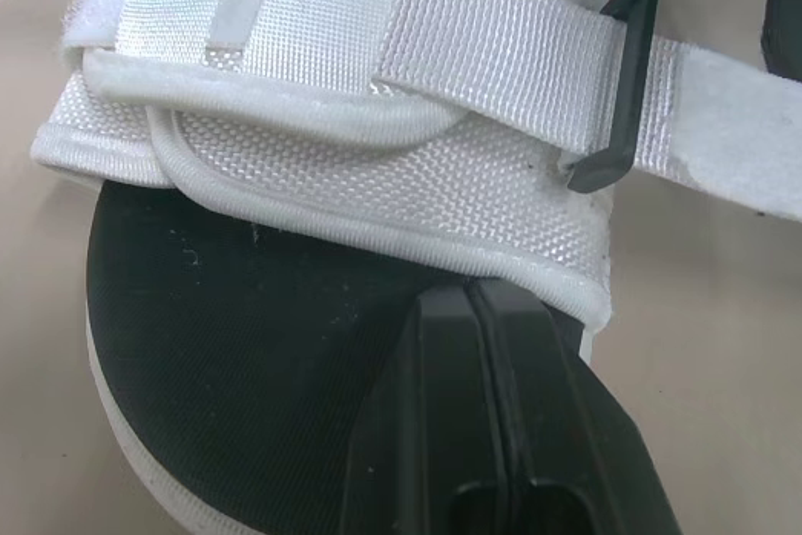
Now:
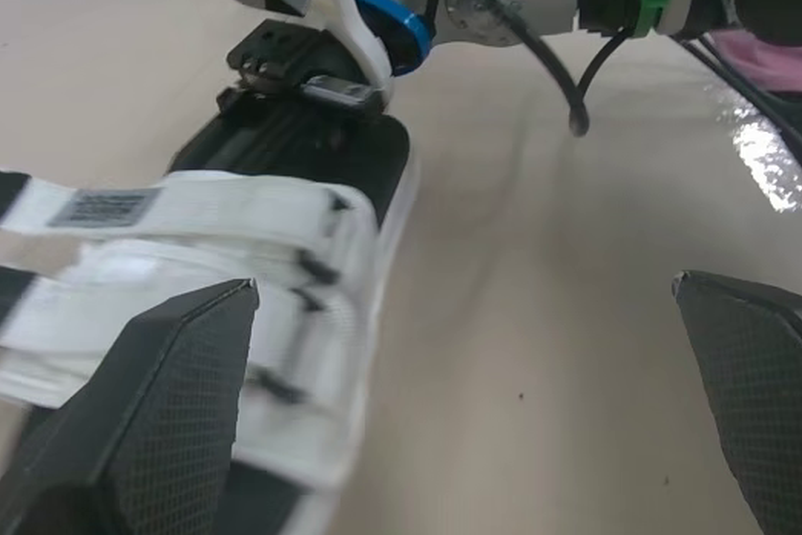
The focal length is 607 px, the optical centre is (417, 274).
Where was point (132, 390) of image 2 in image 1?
on the gripper
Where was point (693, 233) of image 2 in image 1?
out of view
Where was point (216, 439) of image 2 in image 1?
on the gripper
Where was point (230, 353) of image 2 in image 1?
on the gripper
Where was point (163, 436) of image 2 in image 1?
on the gripper
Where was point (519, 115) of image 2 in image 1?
out of view
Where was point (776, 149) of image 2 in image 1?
out of view
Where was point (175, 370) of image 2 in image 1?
on the gripper
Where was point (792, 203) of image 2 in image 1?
out of view
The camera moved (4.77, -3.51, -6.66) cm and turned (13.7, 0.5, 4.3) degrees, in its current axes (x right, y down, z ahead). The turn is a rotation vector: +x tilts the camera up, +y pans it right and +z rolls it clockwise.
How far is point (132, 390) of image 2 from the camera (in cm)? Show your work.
In image 1: it moves with the camera, so can't triangulate
Estimated depth ~ 6.3 cm
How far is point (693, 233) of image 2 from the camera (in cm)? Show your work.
In image 1: out of view, so can't triangulate
Estimated depth ~ 27.3 cm
